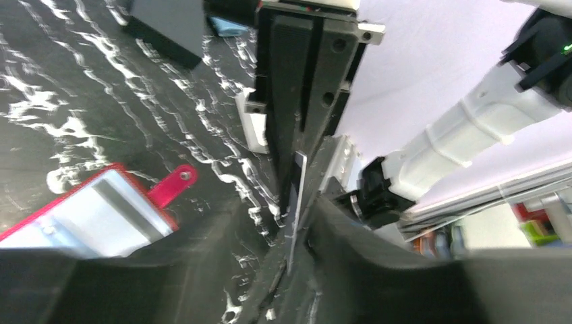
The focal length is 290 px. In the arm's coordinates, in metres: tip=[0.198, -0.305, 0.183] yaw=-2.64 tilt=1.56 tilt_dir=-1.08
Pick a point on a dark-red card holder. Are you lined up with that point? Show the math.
Dark-red card holder: pixel (88, 215)
Where the gripper would land if it went straight down: (127, 275)
Error right in the image: about -0.046 m
Error up in the image: about 0.034 m
Image right, in the arm's axes = (cos(yaw), sin(yaw)) = (cos(-2.64), sin(-2.64)) = (-0.877, -0.481)
Image up, in the arm's axes = (-sin(yaw), cos(yaw)) = (0.481, -0.877)
Move = error right * image right + error up * image up = -0.046 * (-0.877, -0.481) + 0.034 * (0.481, -0.877) = (0.057, -0.008) m
Target = tip + move = (0.198, -0.305) + (0.057, -0.008) = (0.255, -0.313) m
Length of the move = sqrt(0.057^2 + (-0.008)^2) = 0.058 m
Lined up (within 0.02 m)? 0.058 >= 0.02, so no
